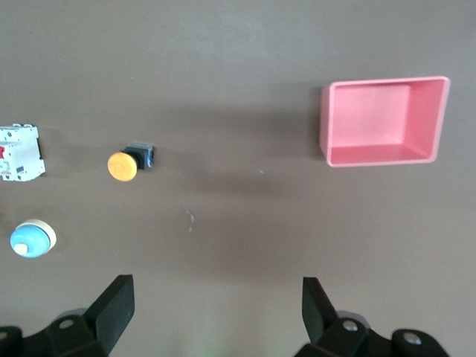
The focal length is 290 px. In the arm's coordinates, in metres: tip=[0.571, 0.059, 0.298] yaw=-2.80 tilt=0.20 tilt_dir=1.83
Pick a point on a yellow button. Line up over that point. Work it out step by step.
Yellow button: at (121, 163)
Going straight down, the gripper lands at: (233, 156)
Gap right in the picture ≈ -0.146 m
Gap up in the picture ≈ 0.010 m (as if seen from straight overhead; perspective puts the point's pixel below the landing spot)
Picture right, in the arm's axes = (cos(yaw), sin(yaw)) = (cos(-2.80), sin(-2.80)) = (-0.942, -0.335)
Picture up, in the arm's axes = (-sin(yaw), cos(yaw)) = (0.335, -0.942)
Move = gap right × picture right + gap up × picture up = -0.146 × (-0.942, -0.335) + 0.010 × (0.335, -0.942) = (0.141, 0.039) m
Target = tip + move = (0.571, 0.059) + (0.141, 0.039) = (0.712, 0.098) m
Length of the move = √(0.141² + 0.039²) = 0.146 m
Lined up before moving (within 0.02 m)? 0.146 ≥ 0.02, so no
